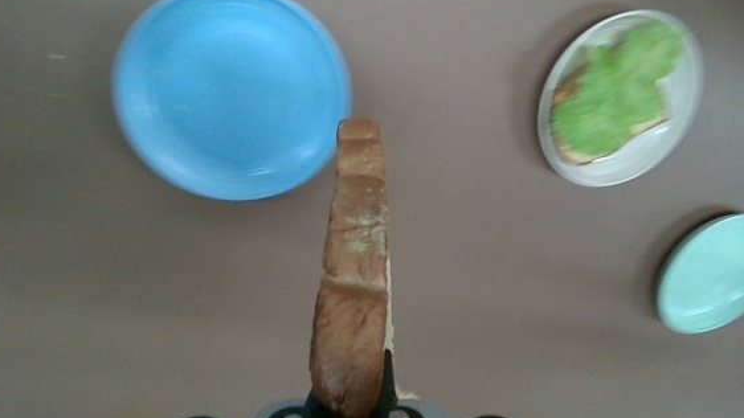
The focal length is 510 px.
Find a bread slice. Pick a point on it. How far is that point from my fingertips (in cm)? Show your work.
Where the fingertips would meet: at (357, 377), depth ~ 16.4 cm
Bread slice: at (351, 331), depth ~ 12.9 cm
Ahead = object depth - fingertip depth = 12.9 - 16.4 = -3.5 cm
Right of the fingertips ~ 0.1 cm
Down from the fingertips ~ -2.5 cm
Distance = sqrt(ahead**2 + right**2 + down**2) = sqrt((-3.5)**2 + 0.1**2 + (-2.5)**2) = 4.3 cm
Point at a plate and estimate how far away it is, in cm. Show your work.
Position in the image: (231, 80)
Edge pixels: (113, 91), (350, 91)
Apparent span = 350 - 113 = 237 px
Actual span ~ 20.6 cm
Depth = focal length * actual span / apparent span = 510 * 20.6 / 237 = 44.3 cm
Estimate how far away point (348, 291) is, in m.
0.137
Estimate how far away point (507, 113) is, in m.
0.565
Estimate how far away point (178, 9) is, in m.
0.430
